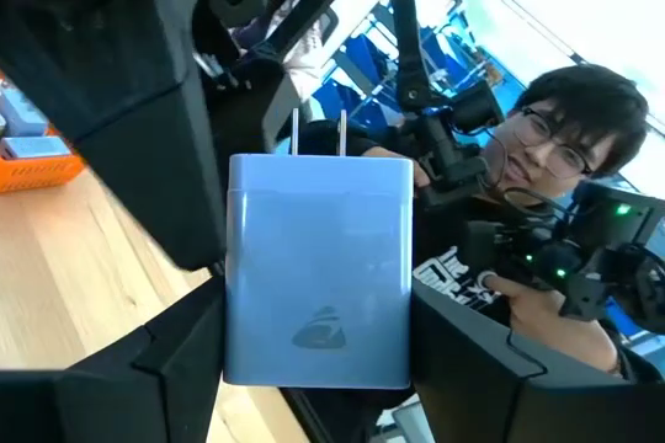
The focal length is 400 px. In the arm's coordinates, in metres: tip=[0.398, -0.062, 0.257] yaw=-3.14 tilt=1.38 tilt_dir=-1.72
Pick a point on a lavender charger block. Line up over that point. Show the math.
Lavender charger block: pixel (322, 271)
Where the gripper would land: (311, 295)
Gap right in the picture ≈ -0.009 m, ignoring height (the point only appears right of the landing spot because of the viewpoint)
Gap up in the picture ≈ -0.008 m, ignoring height (the point only appears above the landing spot because of the viewpoint)
Picture right, in the arm's axes = (cos(yaw), sin(yaw)) = (cos(-3.14), sin(-3.14)) = (-1.000, -0.002)
Picture up, in the arm's axes = (-sin(yaw), cos(yaw)) = (0.002, -1.000)
Move = gap right × picture right + gap up × picture up = -0.009 × (-1.000, -0.002) + (-0.008) × (0.002, -1.000) = (0.009, 0.008) m
Goal = tip + move = (0.398, -0.062) + (0.009, 0.008) = (0.407, -0.054) m
Distance to move = √(0.009² + 0.008²) = 0.012 m
Already lined up (within 0.02 m)? 0.012 < 0.02, so yes
